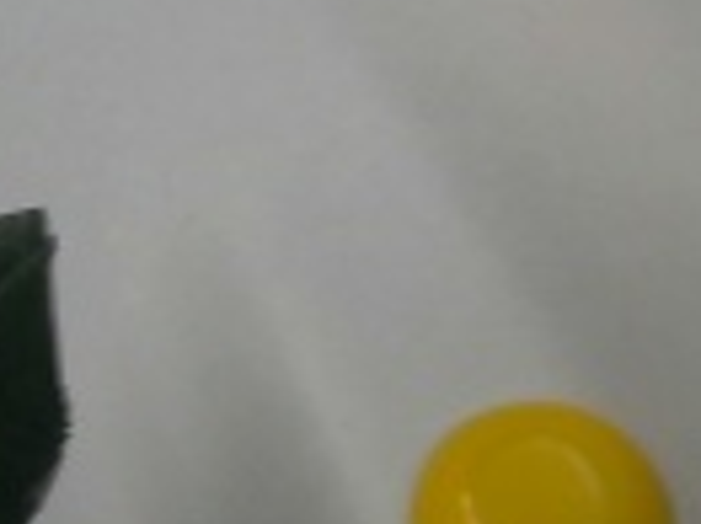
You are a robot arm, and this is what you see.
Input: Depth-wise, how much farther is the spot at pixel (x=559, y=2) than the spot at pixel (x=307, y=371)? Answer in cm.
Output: 3.3 cm
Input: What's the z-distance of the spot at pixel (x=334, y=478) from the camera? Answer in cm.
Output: 13.7 cm
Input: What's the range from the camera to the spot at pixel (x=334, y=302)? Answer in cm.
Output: 15.1 cm
